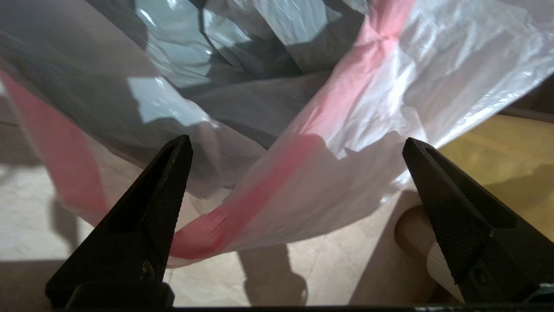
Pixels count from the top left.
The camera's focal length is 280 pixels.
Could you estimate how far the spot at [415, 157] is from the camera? Approx. 0.109 m.
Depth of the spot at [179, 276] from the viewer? Approx. 0.483 m.
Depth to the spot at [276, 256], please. Approx. 0.561 m.
